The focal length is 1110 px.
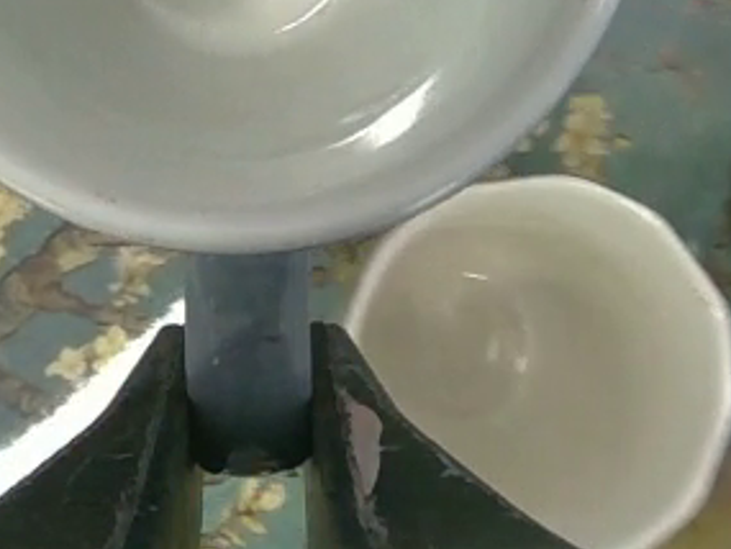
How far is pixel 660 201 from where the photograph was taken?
13.82 inches

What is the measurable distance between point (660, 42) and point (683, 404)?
0.507 feet

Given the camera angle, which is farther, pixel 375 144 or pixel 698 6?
pixel 698 6

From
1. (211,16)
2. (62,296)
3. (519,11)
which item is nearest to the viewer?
(519,11)

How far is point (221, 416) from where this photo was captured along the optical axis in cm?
12.5

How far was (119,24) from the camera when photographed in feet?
0.39

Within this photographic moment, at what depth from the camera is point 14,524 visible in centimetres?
8.4

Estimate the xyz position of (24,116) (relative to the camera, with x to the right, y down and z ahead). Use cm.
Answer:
(-3.2, -1.5, 10.0)

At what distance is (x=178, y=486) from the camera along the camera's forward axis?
0.10 m

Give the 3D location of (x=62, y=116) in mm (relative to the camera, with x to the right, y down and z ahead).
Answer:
(-29, -15, 103)

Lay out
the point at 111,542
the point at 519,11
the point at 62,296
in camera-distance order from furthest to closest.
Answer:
the point at 62,296, the point at 519,11, the point at 111,542

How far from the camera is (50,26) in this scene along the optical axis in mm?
109

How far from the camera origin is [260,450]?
0.414 ft

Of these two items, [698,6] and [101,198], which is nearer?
[101,198]

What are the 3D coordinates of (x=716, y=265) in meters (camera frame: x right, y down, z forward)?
(0.107, -0.003, 0.353)

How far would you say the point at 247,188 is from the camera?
0.335 ft

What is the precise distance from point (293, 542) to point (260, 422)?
223mm

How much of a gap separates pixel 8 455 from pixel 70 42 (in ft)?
0.81

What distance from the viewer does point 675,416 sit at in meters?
0.24

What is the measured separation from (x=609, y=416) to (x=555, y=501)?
22 millimetres

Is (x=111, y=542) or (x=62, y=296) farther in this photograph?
(x=62, y=296)

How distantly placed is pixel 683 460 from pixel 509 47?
0.15 meters
